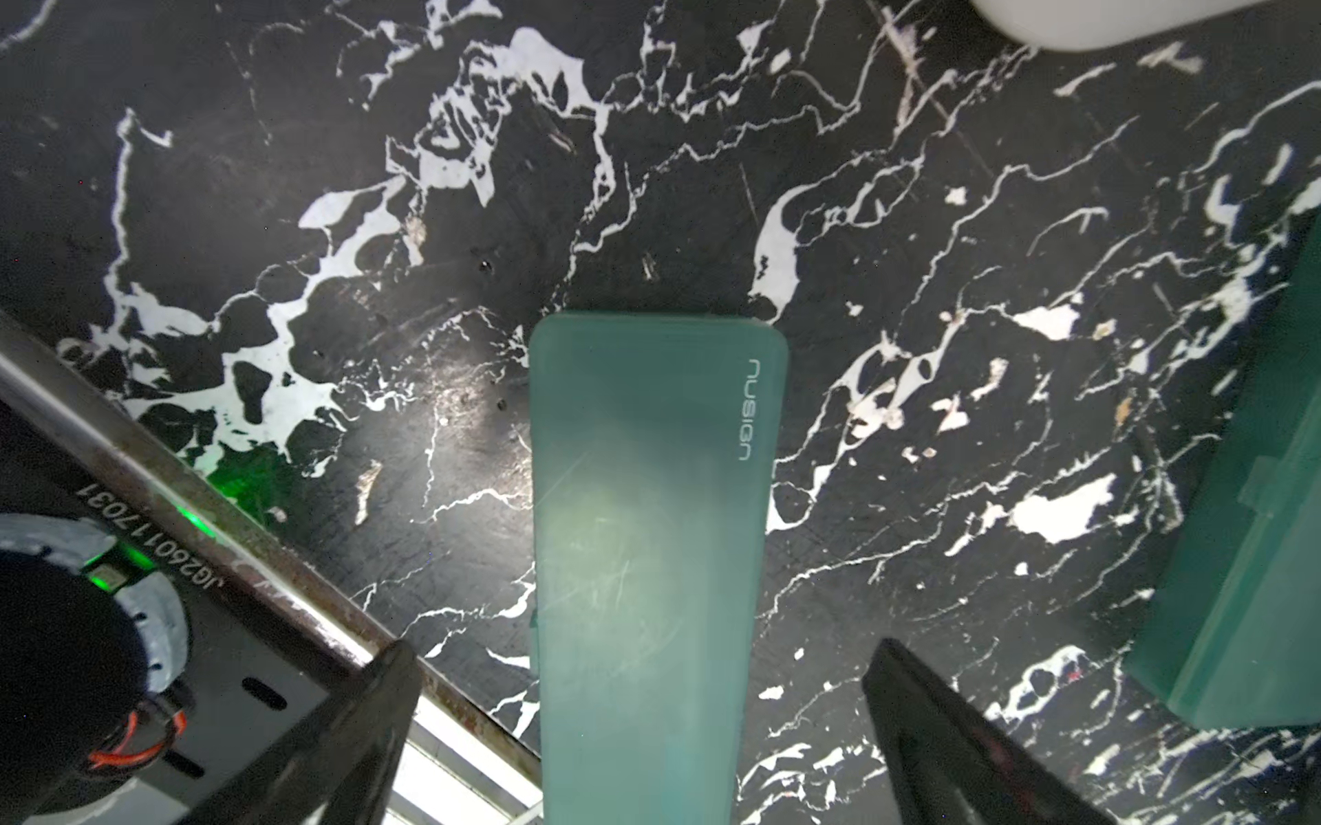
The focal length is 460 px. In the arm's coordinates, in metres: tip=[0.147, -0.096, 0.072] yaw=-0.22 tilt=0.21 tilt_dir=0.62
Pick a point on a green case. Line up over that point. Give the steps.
Green case: at (658, 393)
Spot straight below the gripper: (627, 553)
Offset right in the image ≈ 0.009 m
Offset up in the image ≈ 0.042 m
Image right, in the arm's axes = (cos(yaw), sin(yaw)) = (cos(-0.22), sin(-0.22)) = (0.976, -0.218)
Image up, in the arm's axes = (-sin(yaw), cos(yaw)) = (0.218, 0.976)
Move = offset right * image right + offset up * image up = 0.009 * (0.976, -0.218) + 0.042 * (0.218, 0.976) = (0.018, 0.039) m
Goal = tip + move = (0.147, -0.096) + (0.018, 0.039) = (0.165, -0.057) m
Length of the move = sqrt(0.018^2 + 0.039^2) = 0.043 m
Lined up before moving (within 0.02 m)? 0.043 >= 0.02, so no
